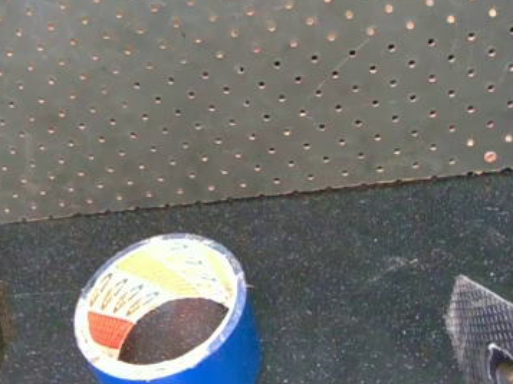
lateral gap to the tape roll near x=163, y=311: 1.7 in to the left
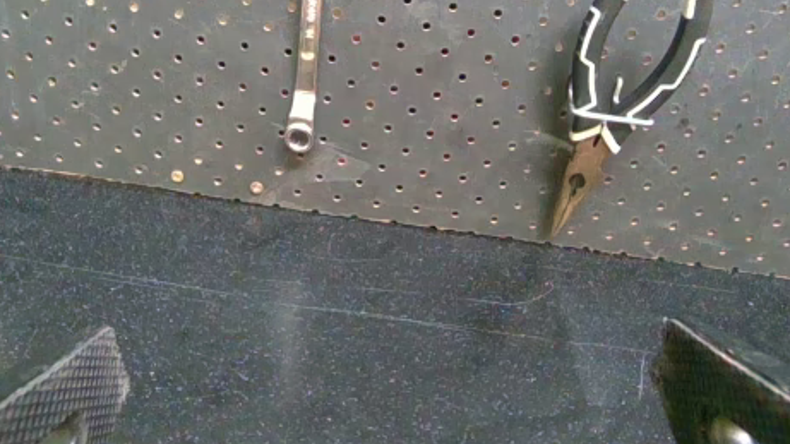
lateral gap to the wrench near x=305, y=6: 2.2 in to the left
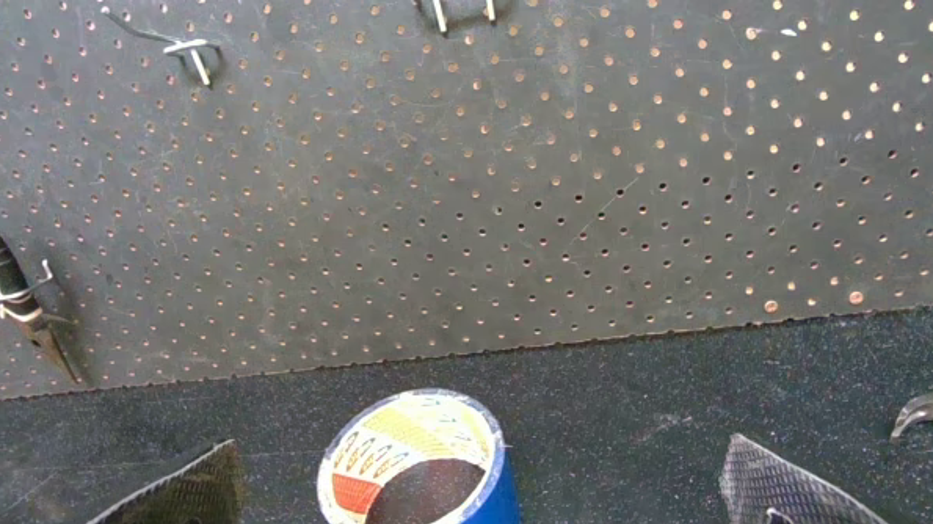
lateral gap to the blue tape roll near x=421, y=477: 1.5 in to the left
